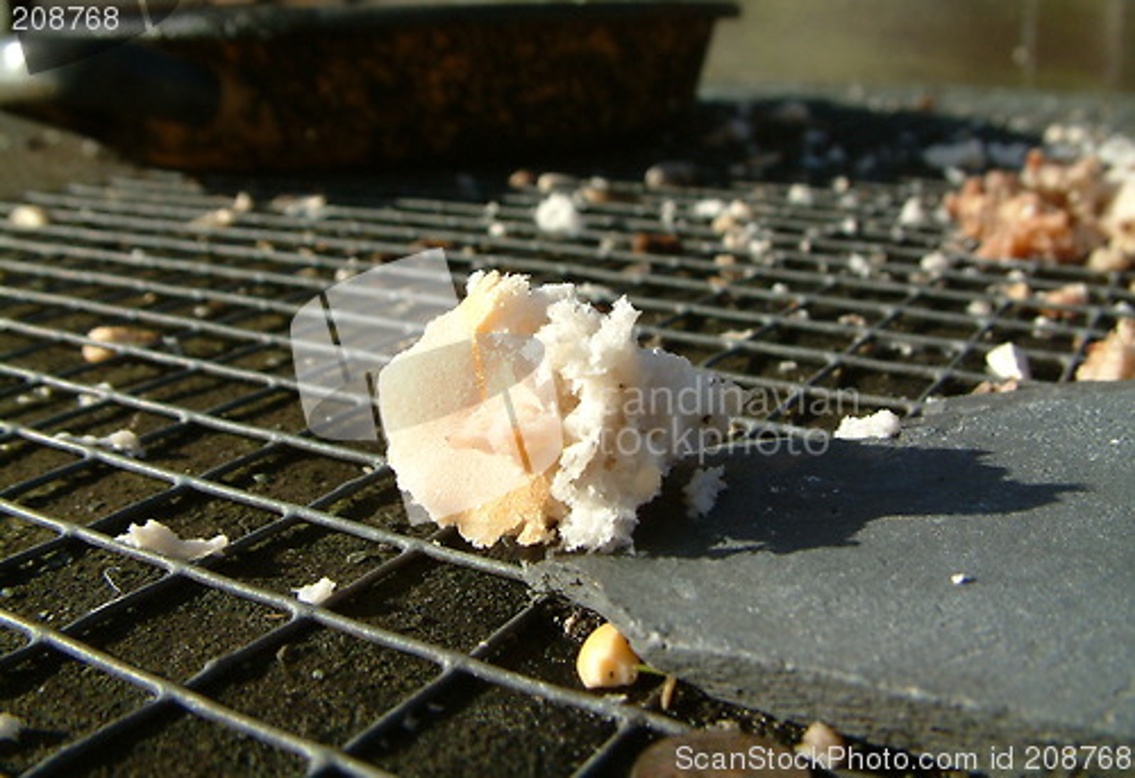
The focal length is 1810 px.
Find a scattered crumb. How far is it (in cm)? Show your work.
Location: (557, 418)
Edge pixels: (384, 418), (738, 409)
Size in pixels = √((738 − 384)² + (418 − 409)²) = 354 px
Actual size ≈ 4.5 cm
Distance from the camera = focal length × actual size ÷ size in pixels = 1810 × 4.5 ÷ 354 = 23.0 cm
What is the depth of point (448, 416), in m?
0.234
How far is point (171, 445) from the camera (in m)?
0.293
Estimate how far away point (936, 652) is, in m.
0.205
